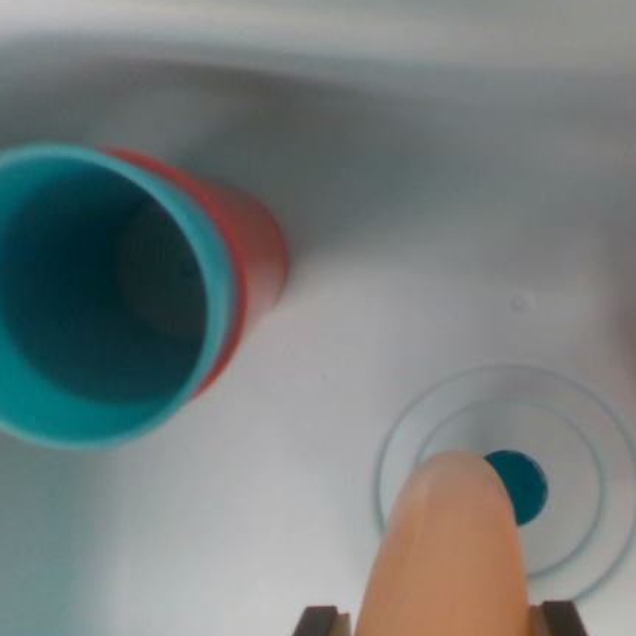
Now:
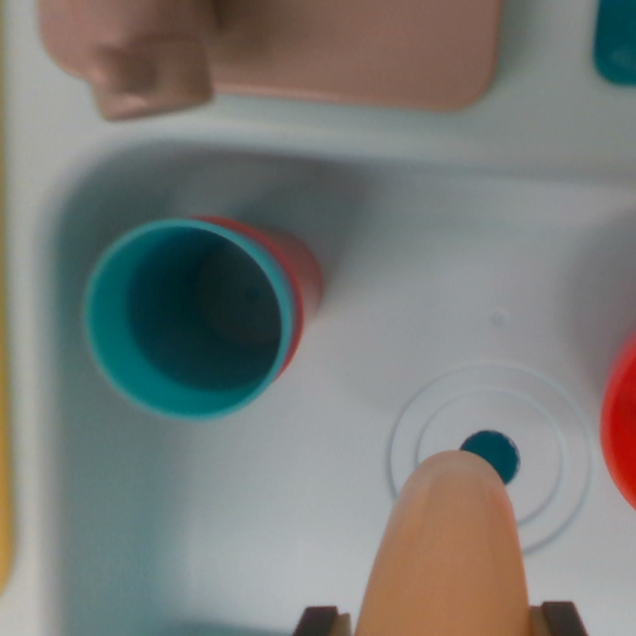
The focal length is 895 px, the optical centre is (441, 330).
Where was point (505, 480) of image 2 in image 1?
[530, 511]
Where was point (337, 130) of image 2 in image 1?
[289, 8]
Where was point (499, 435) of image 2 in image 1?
[521, 456]
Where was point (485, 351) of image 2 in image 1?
[502, 347]
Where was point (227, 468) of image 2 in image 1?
[165, 502]
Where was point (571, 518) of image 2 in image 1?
[615, 565]
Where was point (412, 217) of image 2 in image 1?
[406, 169]
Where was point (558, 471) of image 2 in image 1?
[598, 504]
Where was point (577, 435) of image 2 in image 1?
[623, 456]
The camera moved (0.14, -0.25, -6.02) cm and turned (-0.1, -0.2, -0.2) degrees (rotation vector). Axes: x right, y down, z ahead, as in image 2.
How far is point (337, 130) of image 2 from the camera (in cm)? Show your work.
In image 1: (289, 8)
Lens distortion: small
Without the rotation = (289, 8) rotated by (0.1, 0.2, 0.2) degrees = (293, 6)
Parallax in y = 6 - 130 = -124 px
Pixels from centre = 6 - 330 = -324 px
Depth = (focal length · move down - pixels from centre · move ahead) / parallax = (895 · (-0.25) - (-324) · (-6.02)) / (-124) = (-223.75 - 1950.48) / (-124) = -2174.23 / (-124) = 17.5 cm
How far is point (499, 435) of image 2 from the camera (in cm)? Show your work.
In image 1: (521, 456)
Lens distortion: small
Without the rotation = (521, 456) rotated by (0.1, 0.2, 0.2) degrees = (524, 455)
Parallax in x = 524 - 499 = 25 px
Pixels from centre = 524 - 441 = 83 px
Depth = (focal length · move right - pixels from centre · move ahead) / parallax = (895 · 0.14 - 83 · (-6.02)) / 25 = (125.3 - (-499.66)) / 25 = 624.96 / 25 = 25.0 cm
